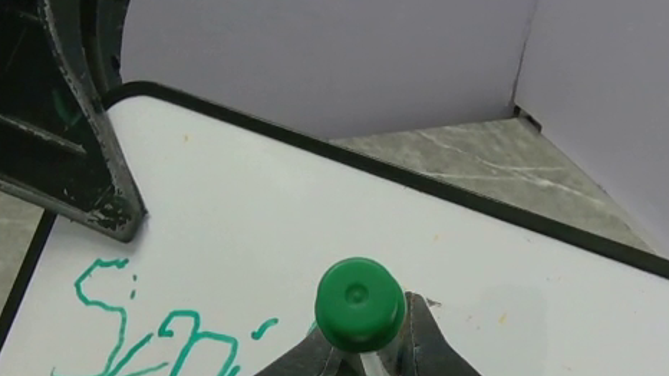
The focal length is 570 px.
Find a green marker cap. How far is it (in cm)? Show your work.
Location: (358, 299)
Opposite edges: (360, 259), (360, 352)
Span in pixels = 352 - 259 = 93 px
Actual span ≈ 1.6 cm
Distance from the camera = focal length × actual span / span in pixels = 570 × 1.6 / 93 = 9.8 cm
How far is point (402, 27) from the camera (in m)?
0.64
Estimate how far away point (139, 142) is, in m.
0.22
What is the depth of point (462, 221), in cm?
19.2
